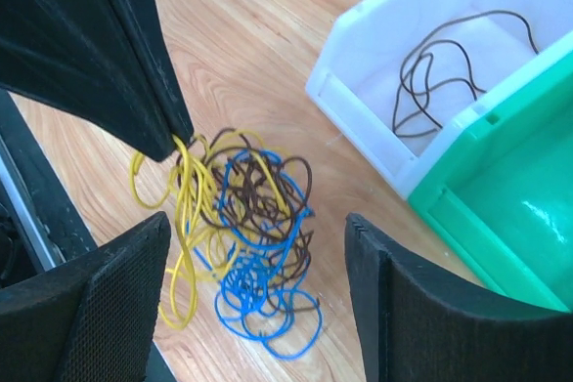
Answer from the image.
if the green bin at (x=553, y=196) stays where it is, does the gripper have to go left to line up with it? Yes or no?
No

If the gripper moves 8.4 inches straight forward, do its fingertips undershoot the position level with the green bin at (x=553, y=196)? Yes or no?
No

